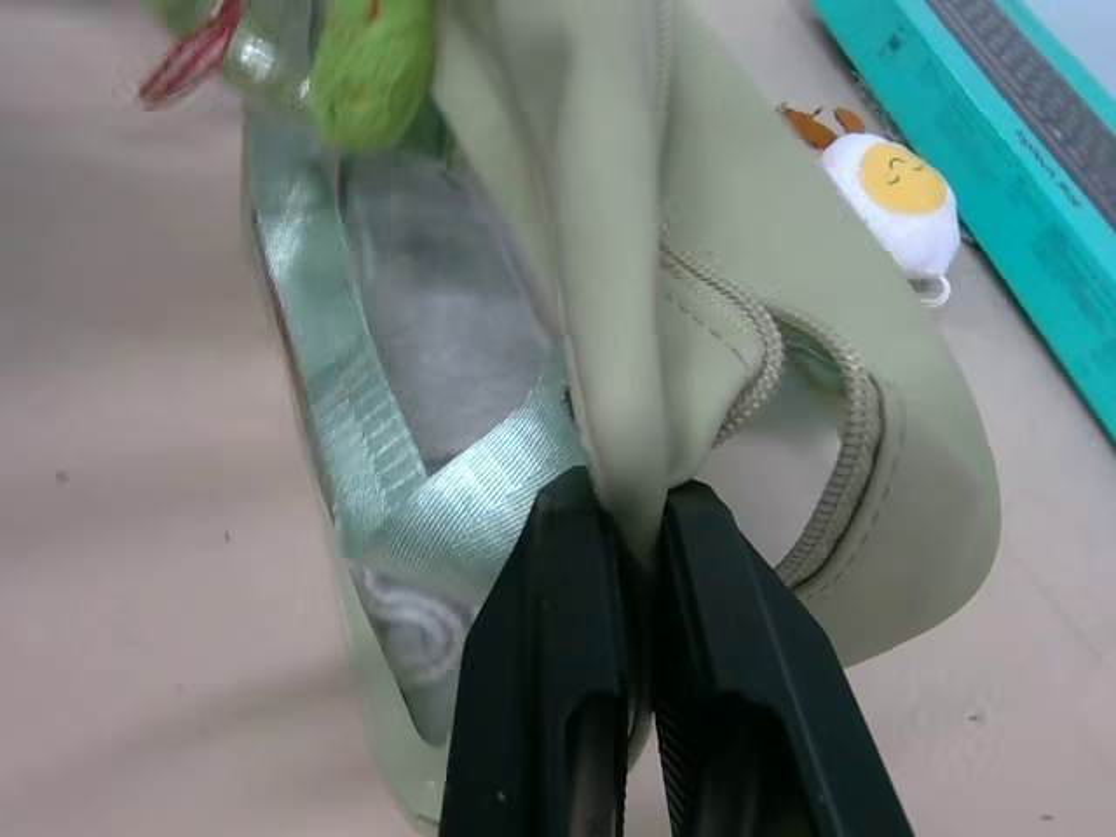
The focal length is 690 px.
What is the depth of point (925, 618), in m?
0.105
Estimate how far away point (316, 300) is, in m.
0.176
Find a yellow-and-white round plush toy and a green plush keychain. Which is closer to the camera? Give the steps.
Yellow-and-white round plush toy: at (904, 201), depth ~ 34.8 cm
Green plush keychain: at (374, 61), depth ~ 13.6 cm
Depths: 13.6 < 34.8
Closer to the camera: green plush keychain
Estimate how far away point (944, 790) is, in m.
0.237
